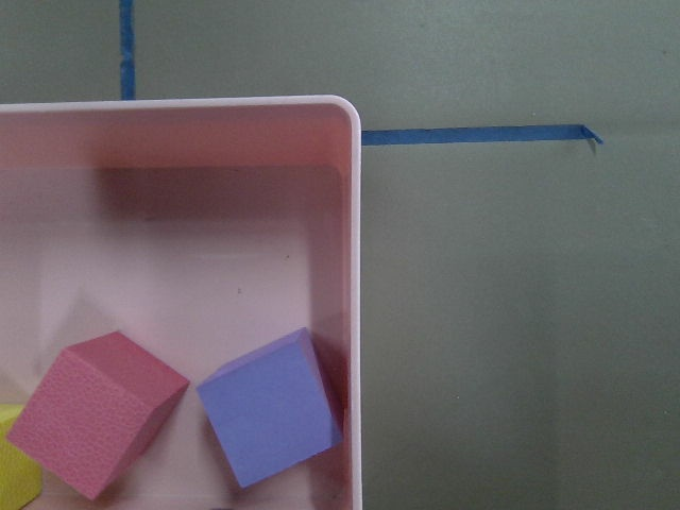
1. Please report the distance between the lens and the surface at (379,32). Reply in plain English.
The distance between the lens and the surface at (379,32) is 13.2 inches.
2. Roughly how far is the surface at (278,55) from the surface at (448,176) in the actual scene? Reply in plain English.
The Euclidean distance from the surface at (278,55) to the surface at (448,176) measures 5.6 inches.
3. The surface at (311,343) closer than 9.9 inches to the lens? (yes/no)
no
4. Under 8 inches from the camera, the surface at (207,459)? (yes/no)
no
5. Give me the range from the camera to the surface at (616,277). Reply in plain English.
Seen from the camera, the surface at (616,277) lies at a depth of 12.8 inches.
